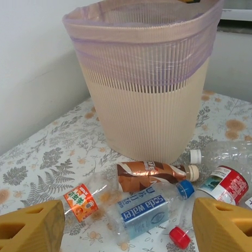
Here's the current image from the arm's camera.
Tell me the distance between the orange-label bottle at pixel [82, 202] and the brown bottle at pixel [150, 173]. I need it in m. Roughly 0.134 m
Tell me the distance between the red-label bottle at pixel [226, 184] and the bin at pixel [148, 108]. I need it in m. Roughly 0.181 m
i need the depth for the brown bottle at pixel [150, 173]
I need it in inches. Roughly 15.9 in
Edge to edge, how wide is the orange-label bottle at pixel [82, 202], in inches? Roughly 1.6 in
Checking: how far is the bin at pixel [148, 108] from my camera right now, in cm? Roughly 36.3 cm
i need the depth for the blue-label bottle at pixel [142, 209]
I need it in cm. Roughly 34.4 cm
